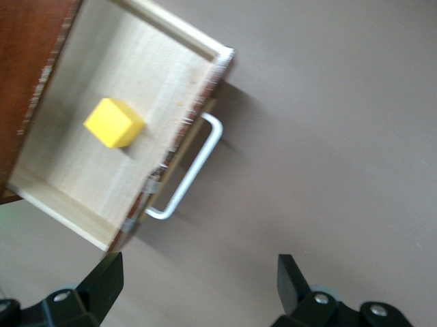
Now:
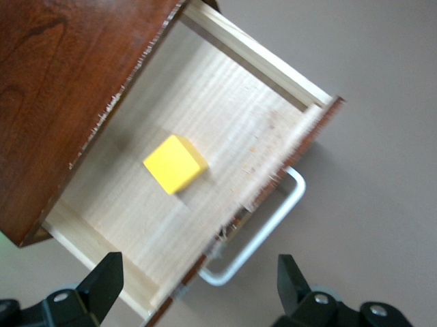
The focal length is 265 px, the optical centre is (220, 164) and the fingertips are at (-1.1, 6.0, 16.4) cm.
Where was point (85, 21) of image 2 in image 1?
[9, 4]
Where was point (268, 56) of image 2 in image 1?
[176, 20]
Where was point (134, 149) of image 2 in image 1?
[81, 117]
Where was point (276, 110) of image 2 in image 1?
[194, 67]
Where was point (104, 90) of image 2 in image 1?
[35, 64]
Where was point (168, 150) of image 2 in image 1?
[103, 112]
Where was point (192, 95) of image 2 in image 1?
[123, 63]
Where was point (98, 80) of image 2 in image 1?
[29, 56]
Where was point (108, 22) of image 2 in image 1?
[28, 3]
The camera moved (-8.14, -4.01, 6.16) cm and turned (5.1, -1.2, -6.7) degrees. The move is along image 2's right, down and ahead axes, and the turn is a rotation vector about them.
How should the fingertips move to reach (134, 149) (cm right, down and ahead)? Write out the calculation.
Match in image 1: (81, 117)
Lens distortion: small
Without the rotation = (81, 117) rotated by (-5.1, 1.2, 6.7) degrees = (95, 126)
Parallax in x = 95 − 134 = -39 px
Pixels from centre = 95 − 220 = -125 px
Depth = (focal length × move right − pixels from centre × move ahead) / parallax = (265 × (-8.14) − (-125) × 6.16) / (-39) = (-2157.1 − (-770)) / (-39) = -1387.1 / (-39) = 35.6 cm
Right of the camera = (x − centre x) × depth / focal length = (134 − 220) × 35.6 / 265 = -11.6 cm
Down from the camera = (y − centre y) × depth / focal length = (149 − 164) × 35.6 / 265 = -2.0 cm
From the fingertips = (right, down, depth) − fingertips = (-11.6, -2.0, 35.6) − (-1.1, 6.0, 16.4) = (-10.5, -8.0, 19.2) cm
Would closing now pinch that exact spot? no
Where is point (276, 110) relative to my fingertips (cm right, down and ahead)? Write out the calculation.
Match in image 1: (194, 67)
Lens distortion: small
Without the rotation = (194, 67) rotated by (-5.1, 1.2, 6.7) degrees = (210, 91)
Parallax in x = 210 − 276 = -66 px
Pixels from centre = 210 − 220 = -10 px
Depth = (focal length × move right − pixels from centre × move ahead) / parallax = (265 × (-8.14) − (-10) × 6.16) / (-66) = (-2157.1 − (-61.6)) / (-66) = -2095.5 / (-66) = 31.8 cm
Right of the camera = (x − centre x) × depth / focal length = (276 − 220) × 31.8 / 265 = 6.7 cm
Down from the camera = (y − centre y) × depth / focal length = (110 − 164) × 31.8 / 265 = -6.5 cm
From the fingertips = (right, down, depth) − fingertips = (6.7, -6.5, 31.8) − (-1.1, 6.0, 16.4) = (7.8, -12.5, 15.4) cm
Would closing now pinch that exact spot? no
